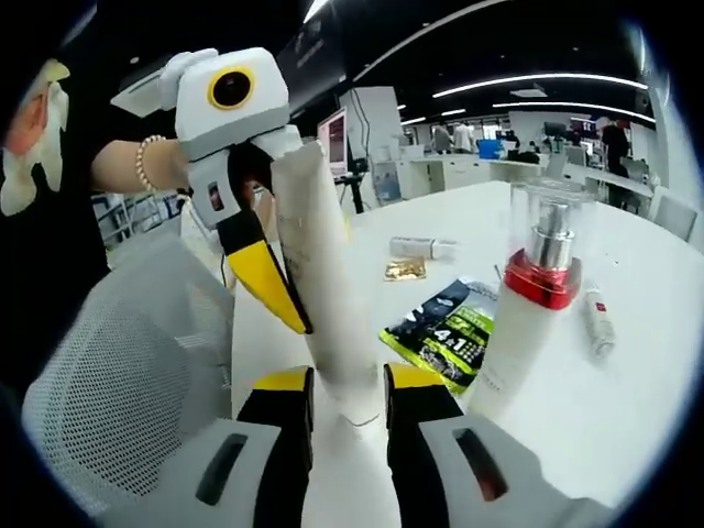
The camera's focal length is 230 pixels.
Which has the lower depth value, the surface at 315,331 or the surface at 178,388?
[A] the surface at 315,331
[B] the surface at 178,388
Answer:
[A]
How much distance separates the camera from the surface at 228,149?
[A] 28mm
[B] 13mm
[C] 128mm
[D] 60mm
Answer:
[C]
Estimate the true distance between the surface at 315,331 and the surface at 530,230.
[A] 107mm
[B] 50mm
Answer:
[A]
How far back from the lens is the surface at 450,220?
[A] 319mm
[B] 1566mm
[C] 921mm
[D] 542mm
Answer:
[D]
